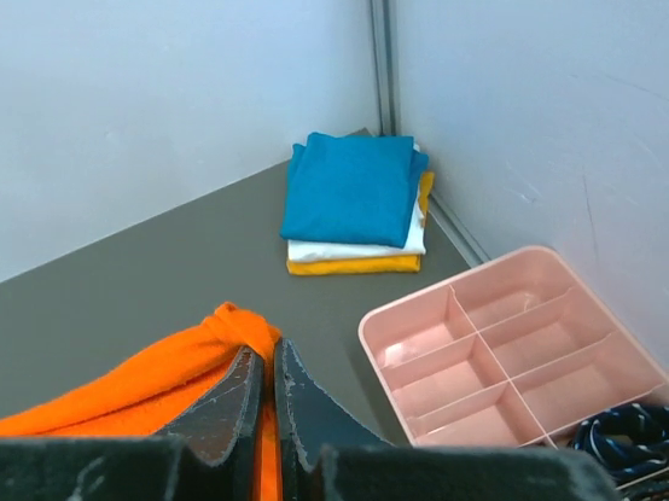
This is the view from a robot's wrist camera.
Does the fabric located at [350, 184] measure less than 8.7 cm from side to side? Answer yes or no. no
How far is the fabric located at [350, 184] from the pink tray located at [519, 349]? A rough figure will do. 30 cm
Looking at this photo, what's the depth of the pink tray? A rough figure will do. 54 cm
